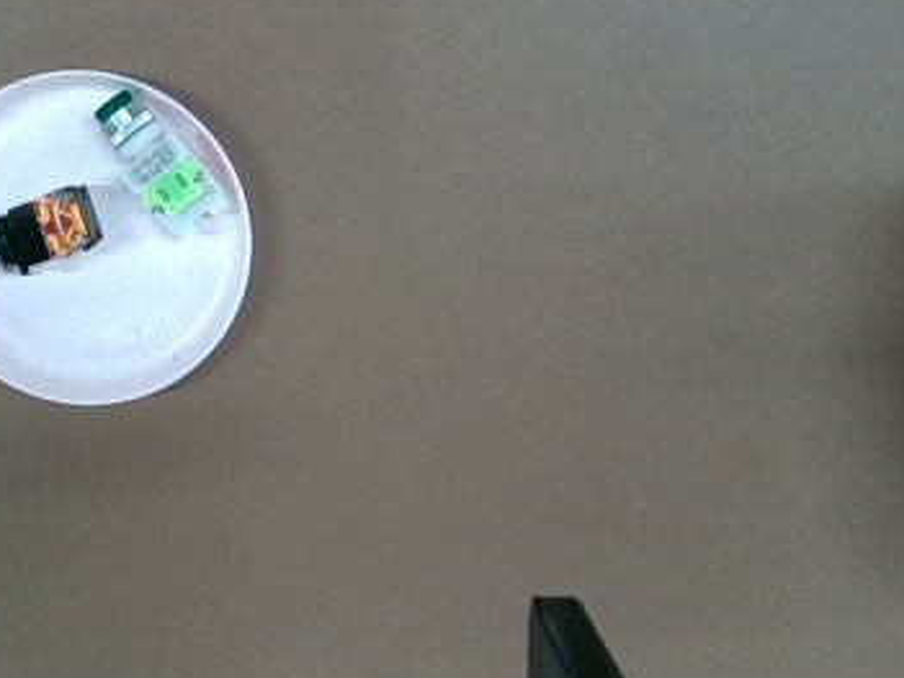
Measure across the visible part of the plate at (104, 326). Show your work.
Real size ≈ 18.5 cm
Opposite edges: (83, 70), (83, 403)
Apparent size = 403 − 70 = 333 px
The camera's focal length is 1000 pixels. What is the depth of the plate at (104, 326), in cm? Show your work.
Distance = focal length × real size / apparent size = 1000 × 18.5 / 333 = 55.6 cm
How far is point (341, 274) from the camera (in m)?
0.562
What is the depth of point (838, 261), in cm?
55.3
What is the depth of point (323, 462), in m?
0.580
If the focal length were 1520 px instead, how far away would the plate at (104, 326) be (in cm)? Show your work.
Distance = focal length × real size / apparent size = 1520 × 18.5 / 333 = 84.4 cm
